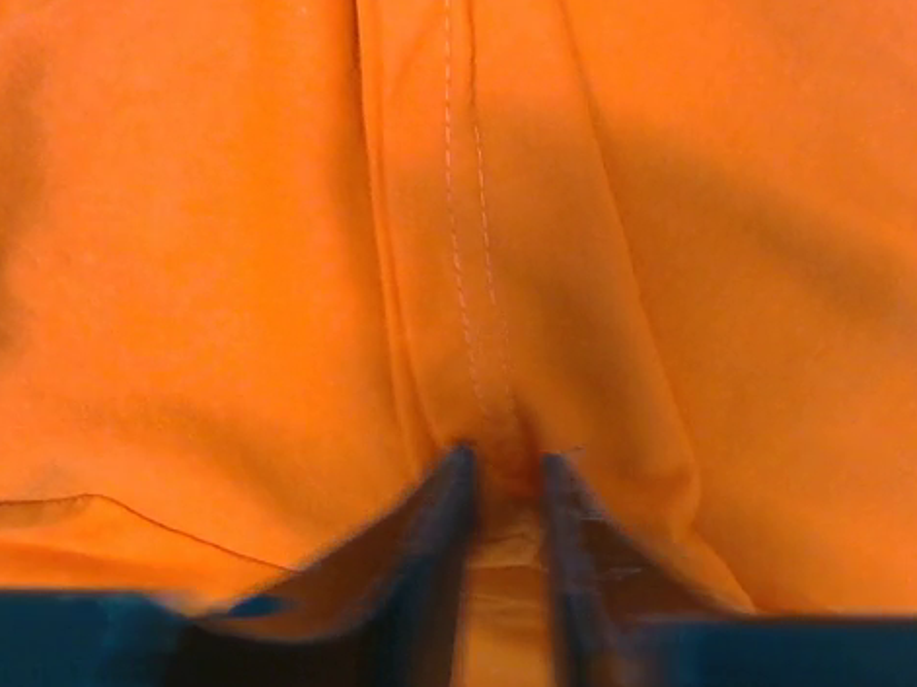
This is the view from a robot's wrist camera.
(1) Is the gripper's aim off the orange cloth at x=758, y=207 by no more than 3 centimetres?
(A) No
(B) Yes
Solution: A
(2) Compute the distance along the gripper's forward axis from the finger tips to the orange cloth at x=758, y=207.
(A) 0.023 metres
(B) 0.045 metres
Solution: B
